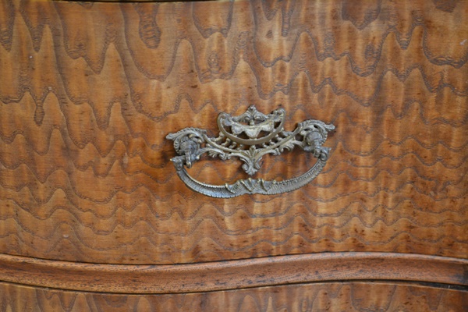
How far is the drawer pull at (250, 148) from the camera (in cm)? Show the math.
Edges: (166, 139), (334, 126)
Real span: about 12.0 cm
Apparent span = sqrt((334 - 166)^2 + (139 - 126)^2) = 169 px
Focal length: about 1060 px
Distance from the camera = focal length * real span / apparent span = 1060 * 12.0 / 169 = 75.3 cm
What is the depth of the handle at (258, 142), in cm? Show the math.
Edges: (166, 138), (335, 126)
Real span: about 12.0 cm
Apparent span = sqrt((335 - 166)^2 + (138 - 126)^2) = 169 px
Distance from the camera = focal length * real span / apparent span = 1060 * 12.0 / 169 = 75.3 cm
